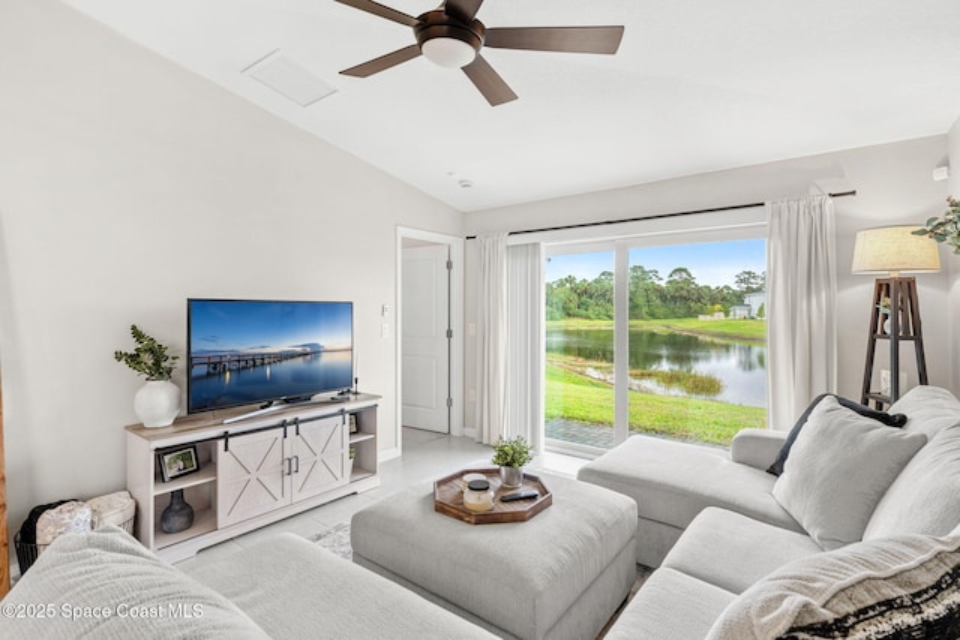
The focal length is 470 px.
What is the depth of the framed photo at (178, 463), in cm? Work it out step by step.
Opposite edges: (158, 468), (199, 460)
True span ≈ 25.1 cm
Apparent span = sqrt((199 - 158)^2 + (468 - 460)^2) = 42 px
Distance = focal length * true span / apparent span = 470 * 25.1 / 42 = 280.9 cm
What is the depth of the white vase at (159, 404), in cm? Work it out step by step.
Opposite edges: (156, 380), (156, 428)
True span ≈ 27.8 cm
Apparent span = 428 - 380 = 48 px
Distance = focal length * true span / apparent span = 470 * 27.8 / 48 = 272.2 cm
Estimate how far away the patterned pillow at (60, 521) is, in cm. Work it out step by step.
Opposite edges: (35, 532), (92, 510)
True span ≈ 31.0 cm
Apparent span = sqrt((92 - 35)^2 + (532 - 510)^2) = 61 px
Distance = focal length * true span / apparent span = 470 * 31.0 / 61 = 238.9 cm
